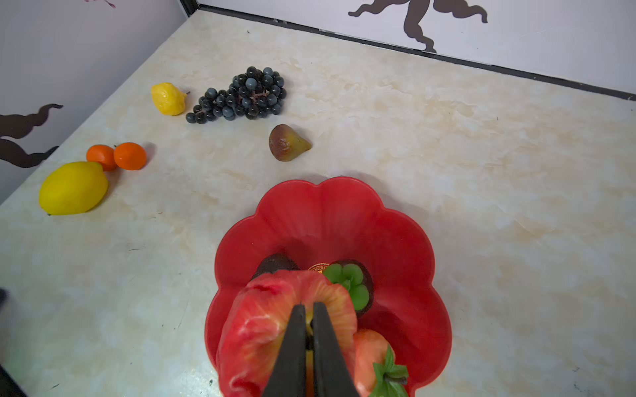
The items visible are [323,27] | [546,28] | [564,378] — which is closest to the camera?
[564,378]

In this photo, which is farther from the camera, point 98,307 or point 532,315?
point 98,307

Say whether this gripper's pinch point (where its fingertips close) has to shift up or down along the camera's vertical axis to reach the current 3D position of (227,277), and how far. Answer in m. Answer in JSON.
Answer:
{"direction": "down", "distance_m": 0.044}

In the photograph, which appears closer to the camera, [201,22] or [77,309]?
[77,309]

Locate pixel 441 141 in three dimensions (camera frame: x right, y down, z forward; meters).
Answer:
(0.208, -0.074, 0.354)

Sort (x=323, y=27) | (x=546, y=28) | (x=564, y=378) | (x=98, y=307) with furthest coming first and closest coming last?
1. (x=323, y=27)
2. (x=546, y=28)
3. (x=98, y=307)
4. (x=564, y=378)

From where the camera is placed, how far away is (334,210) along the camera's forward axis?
29.9cm

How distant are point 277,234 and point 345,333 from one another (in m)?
0.208

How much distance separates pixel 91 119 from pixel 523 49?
2.735 feet

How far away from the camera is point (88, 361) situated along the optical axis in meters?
0.278

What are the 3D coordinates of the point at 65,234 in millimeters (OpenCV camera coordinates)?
(-390, 64, 354)

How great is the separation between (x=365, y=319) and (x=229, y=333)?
0.692 ft

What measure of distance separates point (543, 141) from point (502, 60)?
0.179m

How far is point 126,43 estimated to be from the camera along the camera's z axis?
20.54 inches

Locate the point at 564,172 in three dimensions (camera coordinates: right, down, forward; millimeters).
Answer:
(358, -24, 313)

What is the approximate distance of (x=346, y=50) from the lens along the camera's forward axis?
0.459 m

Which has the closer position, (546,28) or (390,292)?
(390,292)

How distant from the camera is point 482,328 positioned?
252mm

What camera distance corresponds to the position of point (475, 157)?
336mm

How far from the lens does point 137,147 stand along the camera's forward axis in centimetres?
37.6

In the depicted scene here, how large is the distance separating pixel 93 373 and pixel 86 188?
0.236m

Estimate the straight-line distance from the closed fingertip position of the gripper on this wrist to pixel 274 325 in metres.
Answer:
0.016

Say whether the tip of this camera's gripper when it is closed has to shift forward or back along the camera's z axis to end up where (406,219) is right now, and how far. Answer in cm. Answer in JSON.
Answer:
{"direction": "forward", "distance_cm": 16.1}

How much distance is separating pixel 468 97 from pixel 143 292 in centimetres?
57.9

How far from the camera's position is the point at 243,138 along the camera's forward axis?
394 mm

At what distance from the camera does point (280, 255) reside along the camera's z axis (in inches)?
10.19

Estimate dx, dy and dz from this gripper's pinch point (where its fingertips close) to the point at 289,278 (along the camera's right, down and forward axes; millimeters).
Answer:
(-10, -12, 12)
